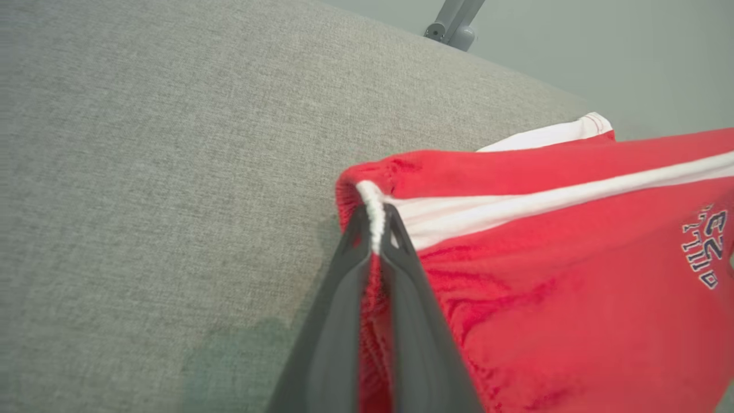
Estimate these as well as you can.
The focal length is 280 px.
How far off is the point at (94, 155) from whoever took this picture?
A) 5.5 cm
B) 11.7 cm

B

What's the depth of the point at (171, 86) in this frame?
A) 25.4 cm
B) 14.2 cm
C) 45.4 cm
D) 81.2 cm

B

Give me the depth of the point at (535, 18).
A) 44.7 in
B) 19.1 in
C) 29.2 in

B

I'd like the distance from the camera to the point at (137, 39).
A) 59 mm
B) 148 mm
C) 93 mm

B

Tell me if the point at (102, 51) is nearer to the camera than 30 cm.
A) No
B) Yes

B

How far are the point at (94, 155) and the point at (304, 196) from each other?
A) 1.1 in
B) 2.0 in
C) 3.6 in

C

